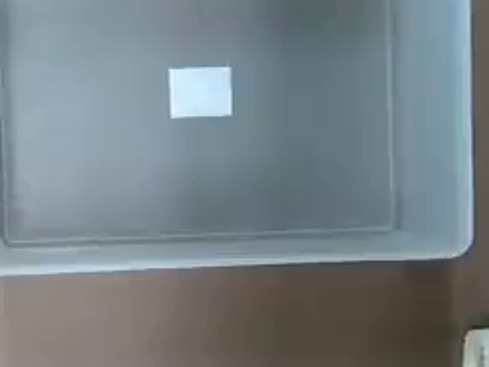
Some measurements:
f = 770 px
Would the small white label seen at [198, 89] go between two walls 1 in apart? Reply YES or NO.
NO
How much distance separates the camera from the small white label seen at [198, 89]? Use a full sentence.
The small white label seen at [198, 89] has a depth from the camera of 0.564 m.
